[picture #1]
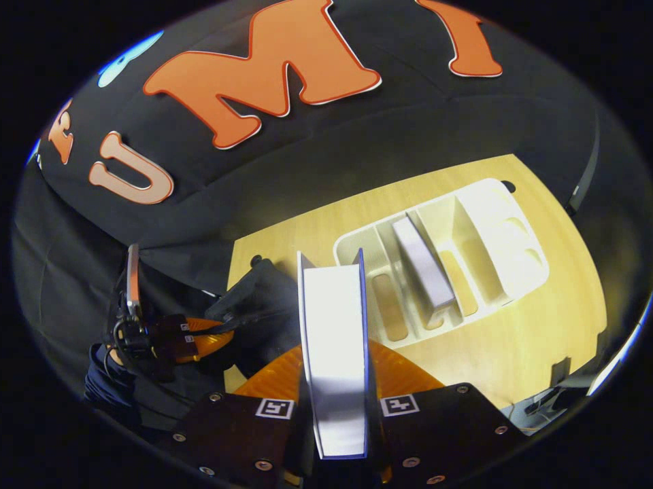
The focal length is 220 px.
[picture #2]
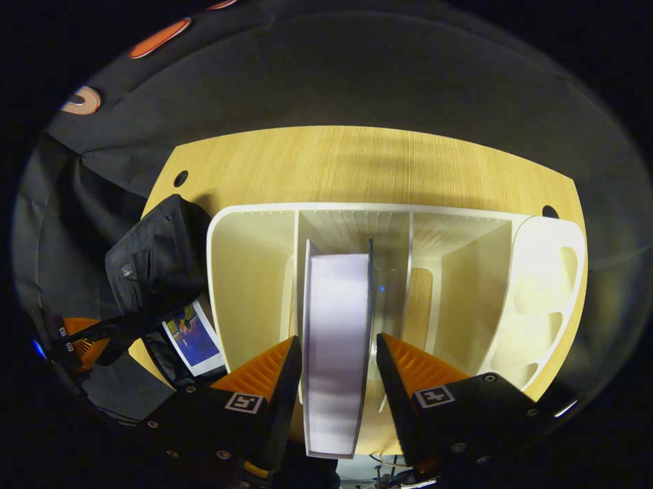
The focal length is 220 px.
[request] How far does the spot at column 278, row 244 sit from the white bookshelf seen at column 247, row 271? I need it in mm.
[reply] 58 millimeters
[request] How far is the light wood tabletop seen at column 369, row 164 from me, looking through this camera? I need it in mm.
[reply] Maybe 347 millimeters.
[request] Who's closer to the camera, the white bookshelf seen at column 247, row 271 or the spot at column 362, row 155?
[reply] I'd say the white bookshelf seen at column 247, row 271.
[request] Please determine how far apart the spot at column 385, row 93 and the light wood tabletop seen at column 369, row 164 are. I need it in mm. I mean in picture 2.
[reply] Around 146 millimeters.
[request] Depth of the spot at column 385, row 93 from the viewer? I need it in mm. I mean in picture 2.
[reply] Estimated at 240 millimeters.
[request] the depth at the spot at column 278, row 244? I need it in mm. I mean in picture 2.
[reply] Roughly 271 millimeters.
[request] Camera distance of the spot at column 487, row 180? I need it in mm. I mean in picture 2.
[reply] Estimated at 296 millimeters.
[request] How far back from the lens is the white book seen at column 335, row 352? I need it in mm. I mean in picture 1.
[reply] It's roughly 108 millimeters from the lens.
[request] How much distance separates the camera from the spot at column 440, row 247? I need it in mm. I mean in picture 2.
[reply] Its depth is about 223 millimeters.
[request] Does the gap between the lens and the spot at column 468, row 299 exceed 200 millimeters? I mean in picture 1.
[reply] yes
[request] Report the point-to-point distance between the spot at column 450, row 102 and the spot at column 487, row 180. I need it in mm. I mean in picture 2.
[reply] approx 171 millimeters
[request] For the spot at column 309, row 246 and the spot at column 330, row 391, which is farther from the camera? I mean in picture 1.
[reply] The spot at column 309, row 246 is further away.
